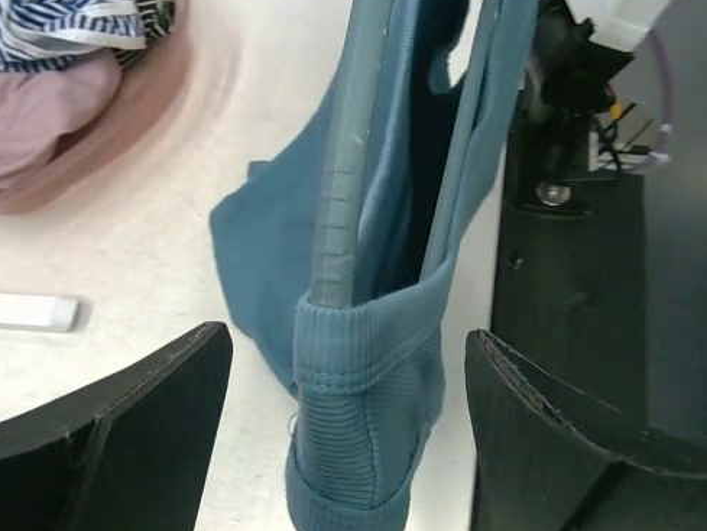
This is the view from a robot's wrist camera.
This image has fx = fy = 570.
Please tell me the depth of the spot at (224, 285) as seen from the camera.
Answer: 51.9 cm
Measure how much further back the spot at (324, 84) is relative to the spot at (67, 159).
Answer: 14.2 cm
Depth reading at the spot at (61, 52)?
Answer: 56.1 cm
